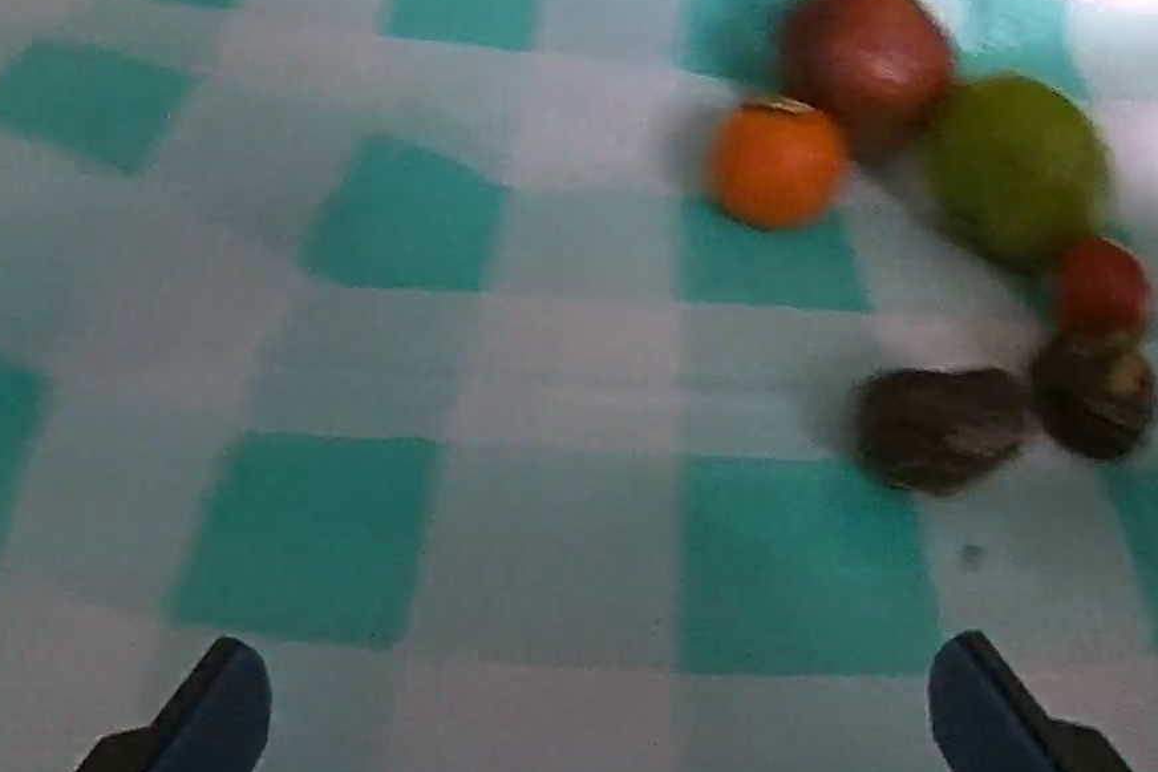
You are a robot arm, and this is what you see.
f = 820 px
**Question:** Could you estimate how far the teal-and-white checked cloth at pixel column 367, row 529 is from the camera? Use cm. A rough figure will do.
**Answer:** 17 centimeters

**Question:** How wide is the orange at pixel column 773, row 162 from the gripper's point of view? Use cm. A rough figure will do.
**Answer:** 4 centimeters

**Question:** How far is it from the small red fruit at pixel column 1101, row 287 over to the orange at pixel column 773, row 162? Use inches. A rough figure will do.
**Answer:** 4 inches

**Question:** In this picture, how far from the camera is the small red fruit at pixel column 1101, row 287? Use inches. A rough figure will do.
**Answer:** 8 inches

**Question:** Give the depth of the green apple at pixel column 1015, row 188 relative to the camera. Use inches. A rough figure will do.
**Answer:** 8 inches

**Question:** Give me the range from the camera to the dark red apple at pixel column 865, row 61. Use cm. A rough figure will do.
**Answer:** 23 centimeters

